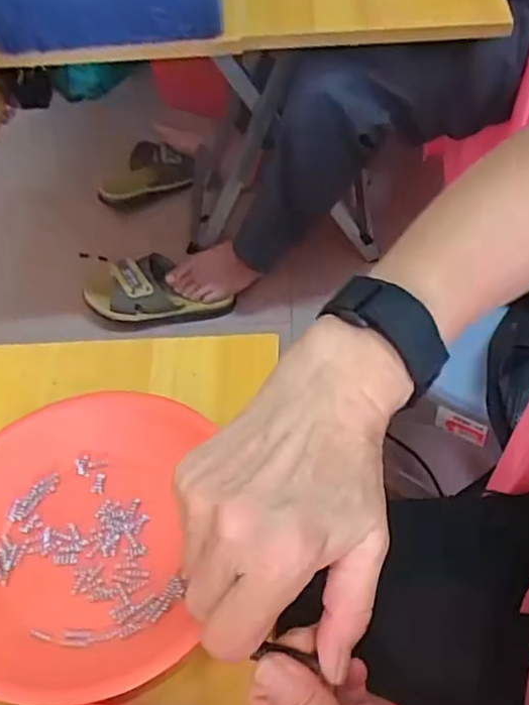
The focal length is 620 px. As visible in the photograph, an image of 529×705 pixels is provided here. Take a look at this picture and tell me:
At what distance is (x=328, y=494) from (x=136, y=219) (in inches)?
46.16

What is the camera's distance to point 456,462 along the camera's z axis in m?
0.92

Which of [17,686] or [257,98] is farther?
[257,98]

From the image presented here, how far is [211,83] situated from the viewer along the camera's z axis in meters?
1.23

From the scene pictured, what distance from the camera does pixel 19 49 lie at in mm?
763

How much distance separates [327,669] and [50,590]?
20.9cm

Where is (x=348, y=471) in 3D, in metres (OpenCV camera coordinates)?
(0.035, 0.051, 0.247)

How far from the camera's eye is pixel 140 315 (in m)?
1.17

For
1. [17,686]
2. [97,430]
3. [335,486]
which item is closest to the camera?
[335,486]

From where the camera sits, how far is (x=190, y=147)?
4.574 ft

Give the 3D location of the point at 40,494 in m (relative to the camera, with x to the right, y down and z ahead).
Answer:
(-0.145, 0.098, 0.415)

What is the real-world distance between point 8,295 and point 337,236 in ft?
2.64

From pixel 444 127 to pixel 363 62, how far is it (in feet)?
0.58

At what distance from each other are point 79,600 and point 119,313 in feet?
2.79

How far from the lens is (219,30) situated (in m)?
0.74

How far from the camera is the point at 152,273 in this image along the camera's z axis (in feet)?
3.88

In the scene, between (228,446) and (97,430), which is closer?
(228,446)

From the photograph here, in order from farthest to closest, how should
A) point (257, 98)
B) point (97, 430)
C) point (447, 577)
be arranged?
1. point (257, 98)
2. point (447, 577)
3. point (97, 430)

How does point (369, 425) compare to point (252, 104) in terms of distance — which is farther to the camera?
point (252, 104)

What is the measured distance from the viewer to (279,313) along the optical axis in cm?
115.5

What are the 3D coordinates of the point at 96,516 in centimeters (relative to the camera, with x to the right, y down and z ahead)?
(-10.6, 10.9, 39.8)

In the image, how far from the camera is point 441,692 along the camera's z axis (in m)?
0.45

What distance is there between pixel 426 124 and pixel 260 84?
263mm
